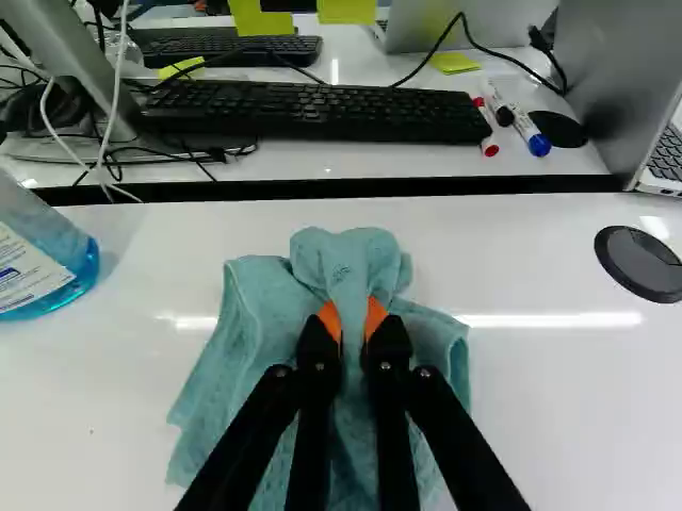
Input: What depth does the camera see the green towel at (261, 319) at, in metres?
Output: It's roughly 0.163 metres from the lens.
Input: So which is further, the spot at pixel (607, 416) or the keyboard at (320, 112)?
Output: It would be the keyboard at (320, 112).
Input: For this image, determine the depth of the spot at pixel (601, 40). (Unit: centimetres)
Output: Looks like 28.4 centimetres.
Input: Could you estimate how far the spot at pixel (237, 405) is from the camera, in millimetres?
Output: Roughly 155 millimetres from the viewpoint.
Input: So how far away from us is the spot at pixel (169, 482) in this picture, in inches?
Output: Maybe 6.0 inches.
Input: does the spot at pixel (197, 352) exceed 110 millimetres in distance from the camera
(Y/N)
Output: Y.
